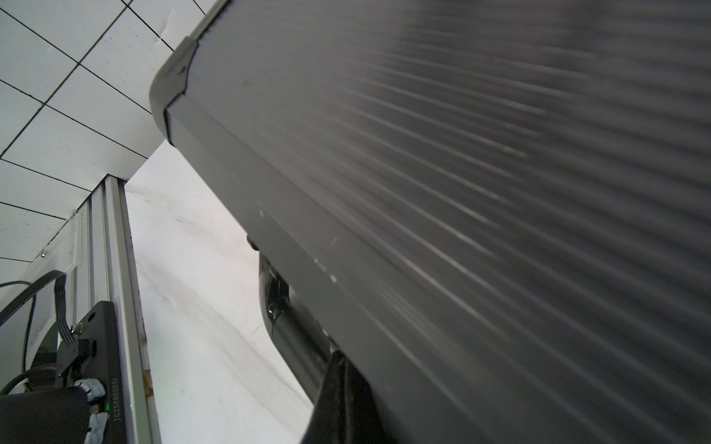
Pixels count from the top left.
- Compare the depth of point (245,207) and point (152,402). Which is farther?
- point (152,402)
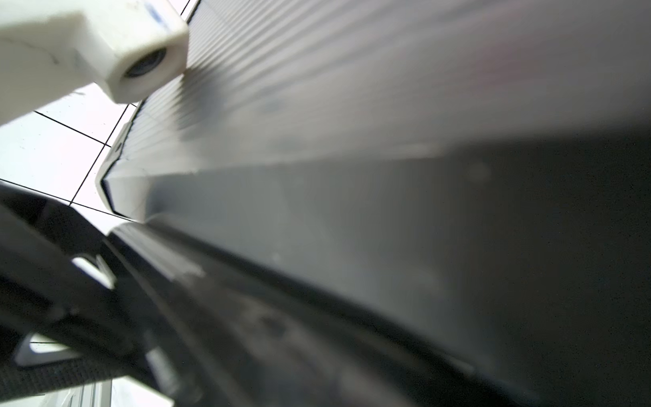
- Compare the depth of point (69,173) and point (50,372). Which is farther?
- point (69,173)
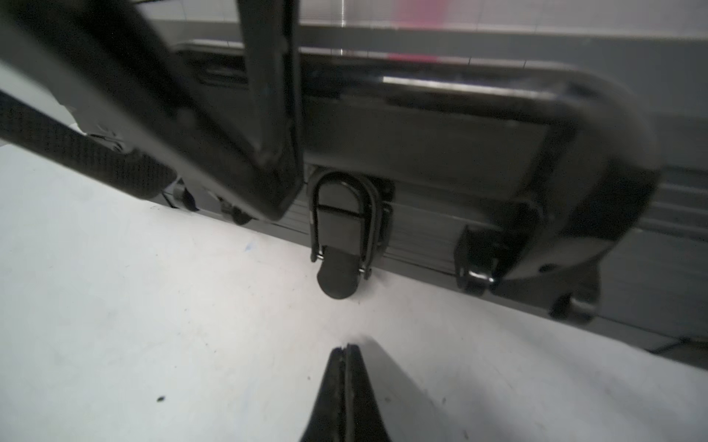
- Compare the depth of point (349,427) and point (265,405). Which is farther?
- point (265,405)
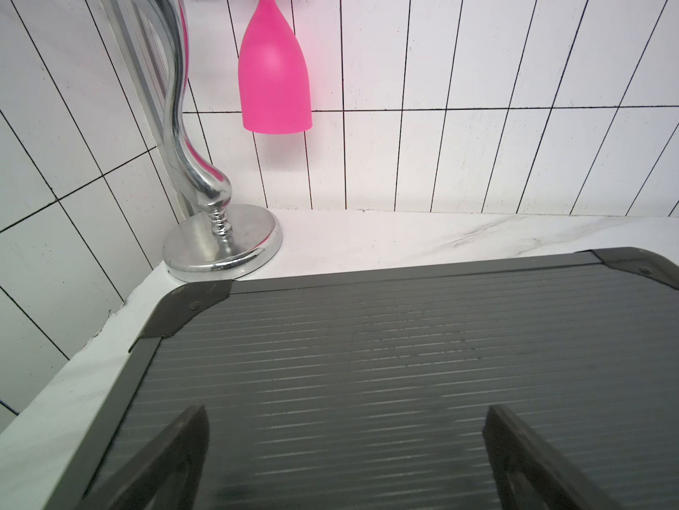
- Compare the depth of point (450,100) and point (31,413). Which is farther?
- point (450,100)
